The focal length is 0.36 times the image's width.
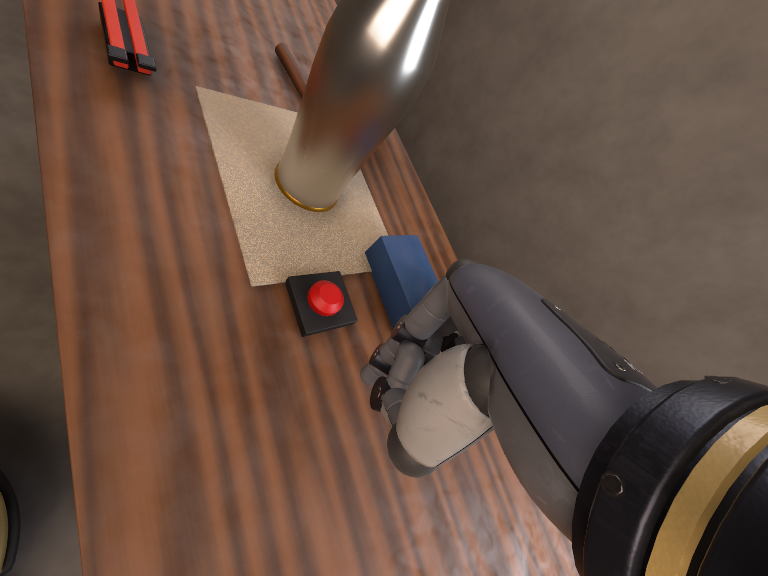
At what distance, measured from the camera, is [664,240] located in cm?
127.6

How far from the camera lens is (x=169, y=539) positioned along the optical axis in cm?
26.7

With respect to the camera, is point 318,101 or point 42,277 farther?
point 42,277

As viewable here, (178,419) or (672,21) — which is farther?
(672,21)

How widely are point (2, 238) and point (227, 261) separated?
1.029 metres

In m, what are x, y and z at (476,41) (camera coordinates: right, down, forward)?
(0.547, -1.457, 1.779)

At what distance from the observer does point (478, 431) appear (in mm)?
95

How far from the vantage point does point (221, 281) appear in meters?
0.385

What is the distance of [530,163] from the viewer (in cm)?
164.0

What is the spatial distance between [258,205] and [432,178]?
189.2 cm

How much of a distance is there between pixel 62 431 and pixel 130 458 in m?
0.828

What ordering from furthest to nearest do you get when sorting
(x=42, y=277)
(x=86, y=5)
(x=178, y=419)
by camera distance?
(x=42, y=277) → (x=86, y=5) → (x=178, y=419)

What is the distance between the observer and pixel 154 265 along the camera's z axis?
0.350 metres

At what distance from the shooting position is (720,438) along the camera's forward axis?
4.7cm

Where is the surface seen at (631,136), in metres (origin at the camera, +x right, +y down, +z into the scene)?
(1.080, -0.661, 1.313)

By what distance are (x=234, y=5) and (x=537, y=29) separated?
5.210 feet

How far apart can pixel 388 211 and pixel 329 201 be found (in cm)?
16.3

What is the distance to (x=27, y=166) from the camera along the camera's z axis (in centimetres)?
98.3

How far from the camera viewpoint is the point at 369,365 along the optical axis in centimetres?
18.0

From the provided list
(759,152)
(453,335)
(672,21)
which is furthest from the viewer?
(672,21)

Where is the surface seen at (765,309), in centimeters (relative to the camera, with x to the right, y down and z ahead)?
(139.0, 7.8, 109.7)

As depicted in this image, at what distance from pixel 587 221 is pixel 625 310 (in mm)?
456

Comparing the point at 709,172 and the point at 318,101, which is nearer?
the point at 318,101
